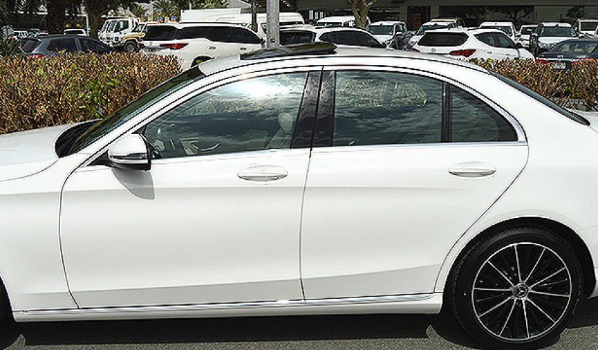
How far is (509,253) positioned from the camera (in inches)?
176

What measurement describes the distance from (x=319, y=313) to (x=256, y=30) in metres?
29.0

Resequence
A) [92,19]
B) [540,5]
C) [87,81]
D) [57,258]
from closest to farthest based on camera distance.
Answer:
1. [57,258]
2. [87,81]
3. [92,19]
4. [540,5]

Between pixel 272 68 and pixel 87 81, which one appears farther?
pixel 87 81

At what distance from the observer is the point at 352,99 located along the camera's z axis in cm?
451

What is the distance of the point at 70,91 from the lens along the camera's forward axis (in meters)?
9.24

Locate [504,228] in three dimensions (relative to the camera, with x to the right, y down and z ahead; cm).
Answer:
(107, 28, 446)

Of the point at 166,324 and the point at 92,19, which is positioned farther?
the point at 92,19

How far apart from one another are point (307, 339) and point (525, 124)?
5.42 ft

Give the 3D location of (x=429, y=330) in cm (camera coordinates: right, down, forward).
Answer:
(74, 89, 485)

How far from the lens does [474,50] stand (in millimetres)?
22900

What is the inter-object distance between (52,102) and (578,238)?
6.36 metres

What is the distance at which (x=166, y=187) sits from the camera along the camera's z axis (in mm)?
4221

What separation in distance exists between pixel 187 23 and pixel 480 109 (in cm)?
2180

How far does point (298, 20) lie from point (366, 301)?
37.5 meters

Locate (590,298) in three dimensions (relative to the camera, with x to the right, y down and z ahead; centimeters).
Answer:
(173, 74, 513)

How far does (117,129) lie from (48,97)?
5.22 m

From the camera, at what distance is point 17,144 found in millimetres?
4842

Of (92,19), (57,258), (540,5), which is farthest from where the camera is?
(540,5)

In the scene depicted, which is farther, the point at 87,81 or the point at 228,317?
the point at 87,81

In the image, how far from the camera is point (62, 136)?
498 centimetres

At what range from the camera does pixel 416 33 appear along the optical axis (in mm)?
36080

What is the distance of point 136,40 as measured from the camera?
37697 millimetres
